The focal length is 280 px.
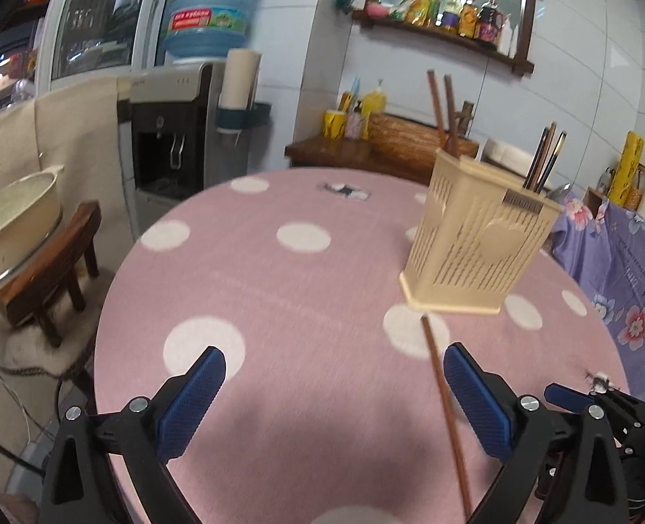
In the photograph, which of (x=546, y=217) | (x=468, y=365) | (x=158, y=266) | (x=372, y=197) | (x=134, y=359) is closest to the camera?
(x=468, y=365)

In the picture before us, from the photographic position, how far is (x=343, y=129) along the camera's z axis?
99.5cm

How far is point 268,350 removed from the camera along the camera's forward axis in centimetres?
21.2

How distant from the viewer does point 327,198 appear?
47.6 cm

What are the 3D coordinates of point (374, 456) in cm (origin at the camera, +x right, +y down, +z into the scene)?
(3.4, 13.2, 14.9)

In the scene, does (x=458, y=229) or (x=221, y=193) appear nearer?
(x=458, y=229)

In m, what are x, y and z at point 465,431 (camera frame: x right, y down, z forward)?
(0.112, 0.134, 0.165)

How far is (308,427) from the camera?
0.537 feet

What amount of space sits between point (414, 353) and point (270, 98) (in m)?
0.865

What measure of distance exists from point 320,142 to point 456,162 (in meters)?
0.778

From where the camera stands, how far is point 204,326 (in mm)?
218

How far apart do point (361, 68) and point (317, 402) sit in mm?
1226

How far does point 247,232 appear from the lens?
1.147 ft

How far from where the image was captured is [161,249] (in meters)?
0.294

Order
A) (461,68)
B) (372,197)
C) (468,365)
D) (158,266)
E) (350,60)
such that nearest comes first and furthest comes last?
(468,365) → (158,266) → (372,197) → (461,68) → (350,60)

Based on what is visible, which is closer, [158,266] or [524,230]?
[524,230]

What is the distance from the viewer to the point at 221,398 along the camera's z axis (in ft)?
0.556

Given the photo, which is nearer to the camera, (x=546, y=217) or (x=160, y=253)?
(x=546, y=217)

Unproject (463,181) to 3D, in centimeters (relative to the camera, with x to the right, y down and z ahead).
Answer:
(11.3, -6.6, 19.2)

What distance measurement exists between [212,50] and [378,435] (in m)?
0.909

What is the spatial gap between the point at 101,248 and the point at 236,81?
0.689 meters

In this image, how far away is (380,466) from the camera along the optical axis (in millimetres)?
143

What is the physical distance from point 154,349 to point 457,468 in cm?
25.5
